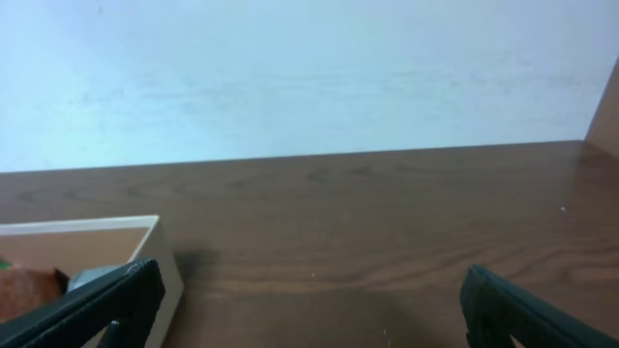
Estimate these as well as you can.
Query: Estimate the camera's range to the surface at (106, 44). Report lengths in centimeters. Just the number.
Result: 53.2
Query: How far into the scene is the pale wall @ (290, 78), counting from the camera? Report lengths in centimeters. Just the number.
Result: 56.1
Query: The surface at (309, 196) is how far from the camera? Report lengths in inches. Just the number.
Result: 19.9
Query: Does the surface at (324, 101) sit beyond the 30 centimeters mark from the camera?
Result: Yes.
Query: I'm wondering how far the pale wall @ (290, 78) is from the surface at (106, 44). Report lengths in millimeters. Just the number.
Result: 319
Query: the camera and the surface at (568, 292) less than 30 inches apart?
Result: Yes.
